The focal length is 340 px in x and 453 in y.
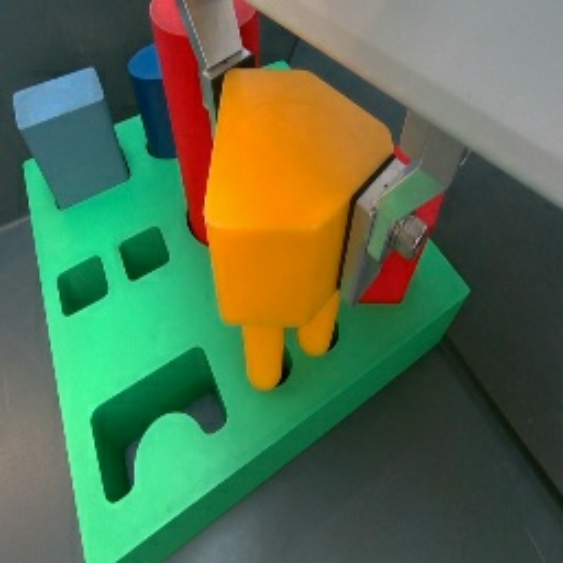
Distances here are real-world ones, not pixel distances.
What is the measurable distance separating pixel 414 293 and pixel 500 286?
2.57 inches

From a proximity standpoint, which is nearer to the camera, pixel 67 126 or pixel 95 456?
pixel 95 456

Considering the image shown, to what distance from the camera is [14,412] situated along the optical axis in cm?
22.3

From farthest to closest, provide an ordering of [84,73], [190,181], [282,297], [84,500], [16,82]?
[16,82] > [84,73] > [190,181] > [84,500] > [282,297]

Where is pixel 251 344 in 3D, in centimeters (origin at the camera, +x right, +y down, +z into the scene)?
(-1.0, 2.1, 15.3)

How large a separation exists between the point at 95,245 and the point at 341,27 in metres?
0.20

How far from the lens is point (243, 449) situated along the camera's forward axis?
16.6 cm

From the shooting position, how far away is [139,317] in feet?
0.65

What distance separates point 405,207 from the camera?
10.6 cm

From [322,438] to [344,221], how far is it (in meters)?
0.14

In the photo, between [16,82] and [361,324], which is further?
[16,82]

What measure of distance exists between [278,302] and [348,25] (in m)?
0.07

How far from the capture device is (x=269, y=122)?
0.400 ft

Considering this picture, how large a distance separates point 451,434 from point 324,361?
0.10 metres

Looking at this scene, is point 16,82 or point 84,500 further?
point 16,82

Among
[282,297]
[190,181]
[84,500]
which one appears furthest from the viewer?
[190,181]

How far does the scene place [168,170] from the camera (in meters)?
0.25

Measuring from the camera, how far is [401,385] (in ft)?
0.77

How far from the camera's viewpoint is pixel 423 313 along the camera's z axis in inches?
7.97

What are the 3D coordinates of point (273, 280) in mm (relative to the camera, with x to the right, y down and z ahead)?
(0, 0, 116)

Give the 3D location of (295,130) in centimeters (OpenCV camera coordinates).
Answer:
(0.7, -4.0, 12.1)

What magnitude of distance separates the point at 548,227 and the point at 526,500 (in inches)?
4.91

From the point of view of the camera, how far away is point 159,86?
22.1 cm
